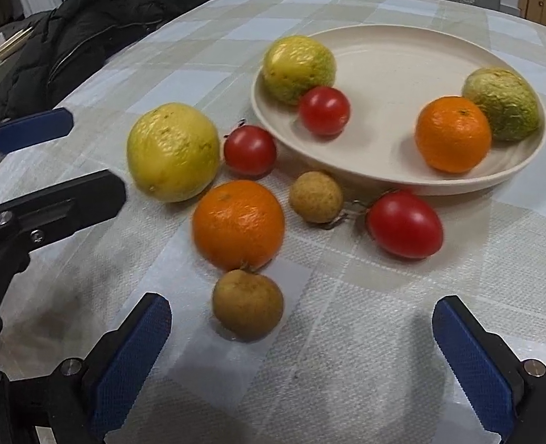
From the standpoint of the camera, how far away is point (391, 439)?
3.66 inches

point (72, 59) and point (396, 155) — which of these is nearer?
point (396, 155)

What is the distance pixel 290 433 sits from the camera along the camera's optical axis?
10.2 cm

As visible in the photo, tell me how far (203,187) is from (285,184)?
44 mm

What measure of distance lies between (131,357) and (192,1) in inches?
40.05

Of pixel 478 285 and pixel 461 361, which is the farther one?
pixel 478 285

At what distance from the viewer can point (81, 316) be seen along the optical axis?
0.149 m

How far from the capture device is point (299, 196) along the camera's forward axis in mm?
143

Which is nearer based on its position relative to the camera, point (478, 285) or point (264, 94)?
point (478, 285)

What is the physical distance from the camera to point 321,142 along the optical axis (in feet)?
0.608

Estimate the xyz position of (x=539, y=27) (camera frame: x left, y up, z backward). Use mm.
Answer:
(-381, 283, -280)

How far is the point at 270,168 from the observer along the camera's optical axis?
7.25 inches

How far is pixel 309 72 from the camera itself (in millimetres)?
177

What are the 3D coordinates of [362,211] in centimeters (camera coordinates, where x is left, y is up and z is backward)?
(-4.4, 0.5, -15.5)

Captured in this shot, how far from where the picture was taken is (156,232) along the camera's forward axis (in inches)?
6.82

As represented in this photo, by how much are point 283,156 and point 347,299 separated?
96 mm

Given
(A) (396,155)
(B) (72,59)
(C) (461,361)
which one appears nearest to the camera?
(C) (461,361)

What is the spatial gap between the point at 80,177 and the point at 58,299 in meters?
0.103

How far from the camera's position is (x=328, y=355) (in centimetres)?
11.8

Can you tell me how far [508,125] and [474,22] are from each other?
0.909 feet

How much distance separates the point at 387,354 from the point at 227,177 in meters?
0.128

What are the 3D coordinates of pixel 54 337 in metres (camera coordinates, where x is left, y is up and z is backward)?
(0.125, -0.066, -0.144)

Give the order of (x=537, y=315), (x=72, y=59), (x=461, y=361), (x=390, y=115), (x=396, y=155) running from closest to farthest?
(x=461, y=361) → (x=537, y=315) → (x=396, y=155) → (x=390, y=115) → (x=72, y=59)
